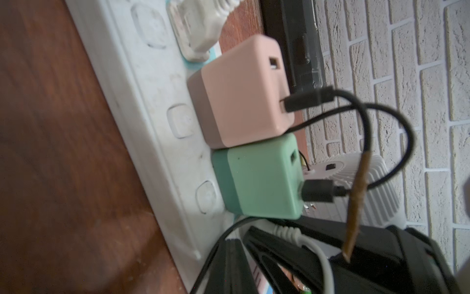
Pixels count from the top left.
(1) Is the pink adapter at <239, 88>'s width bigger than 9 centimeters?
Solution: Nope.
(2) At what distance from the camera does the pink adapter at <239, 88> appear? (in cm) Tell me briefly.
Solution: Roughly 7.2 centimeters.
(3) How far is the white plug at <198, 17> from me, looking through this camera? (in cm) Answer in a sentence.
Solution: It's roughly 7.3 centimeters from the lens.
